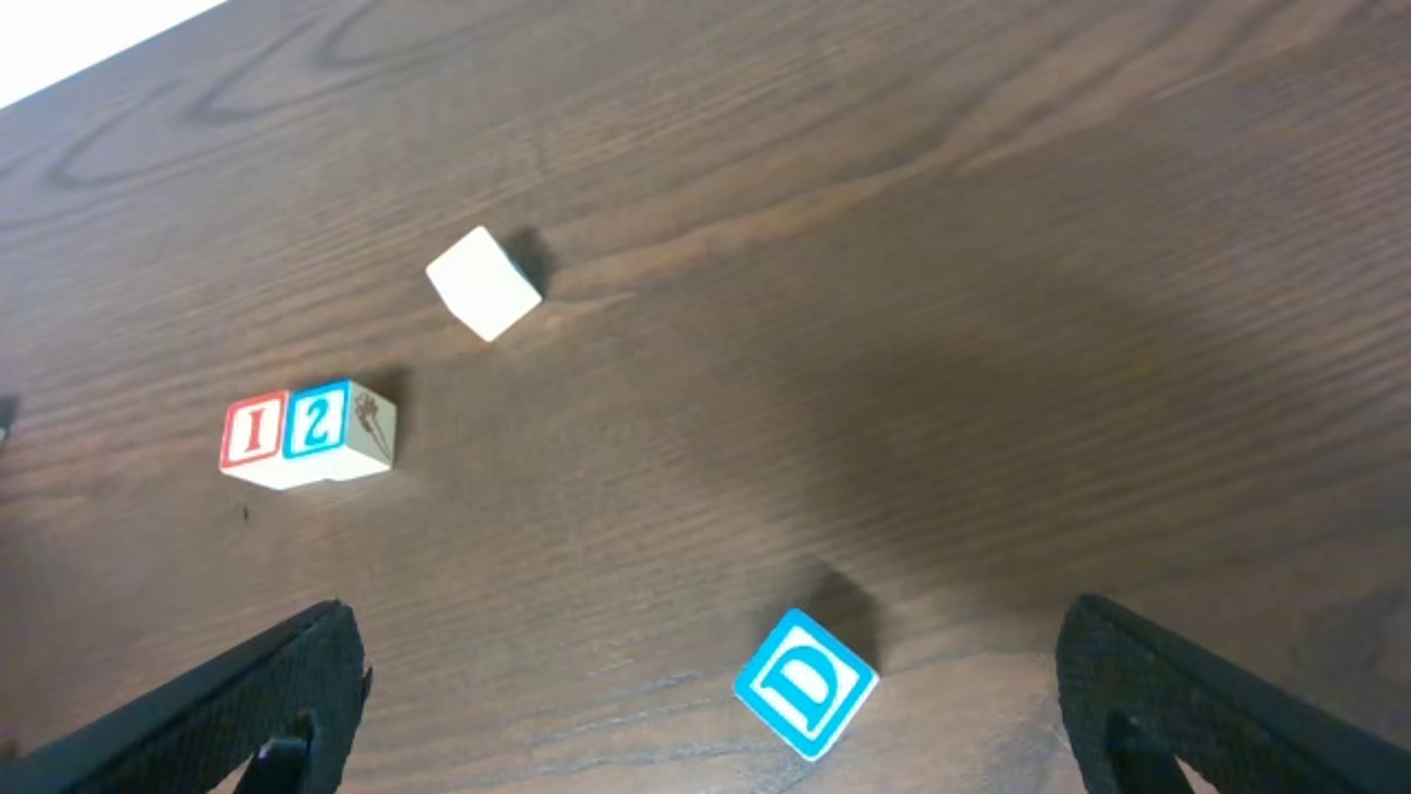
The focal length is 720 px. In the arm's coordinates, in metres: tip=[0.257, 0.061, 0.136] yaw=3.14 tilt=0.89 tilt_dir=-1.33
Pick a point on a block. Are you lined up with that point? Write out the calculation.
Block: at (805, 682)
Where the gripper would land if it went straight down: (820, 687)
Gap right in the picture ≈ -0.004 m
Gap up in the picture ≈ 0.001 m
Picture right, in the arm's axes = (cos(yaw), sin(yaw)) = (cos(3.14), sin(3.14)) = (-1.000, 0.002)
Picture up, in the arm's axes = (-sin(yaw), cos(yaw)) = (-0.002, -1.000)
Move = gap right * picture right + gap up * picture up = -0.004 * (-1.000, 0.002) + 0.001 * (-0.002, -1.000) = (0.004, -0.001) m
Target = tip + move = (0.257, 0.061) + (0.004, -0.001) = (0.261, 0.060) m
Distance to move = sqrt(0.004^2 + (-0.001)^2) = 0.004 m
Lined up (within 0.02 m)? 0.004 < 0.02, so yes
